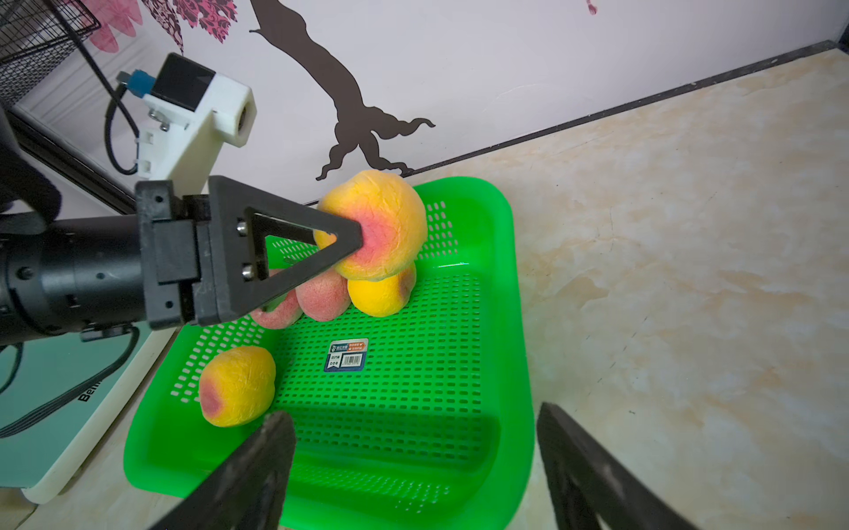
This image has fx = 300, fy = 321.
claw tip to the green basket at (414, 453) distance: 21 cm.
